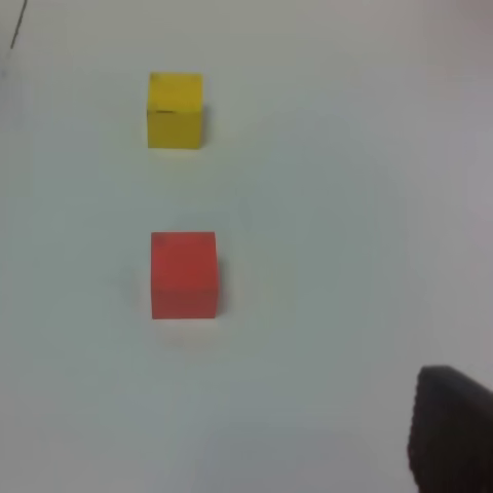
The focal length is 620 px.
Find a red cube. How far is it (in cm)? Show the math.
Position in the image: (183, 274)
Endpoints: (185, 232), (185, 318)
Apparent size = 318 - 232 = 86 px
Physical size ≈ 5.4 cm
Depth = focal length * physical size / apparent size = 620 * 5.4 / 86 = 38.9 cm
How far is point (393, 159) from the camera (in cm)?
47.6
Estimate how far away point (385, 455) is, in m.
0.345
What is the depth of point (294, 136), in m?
0.490
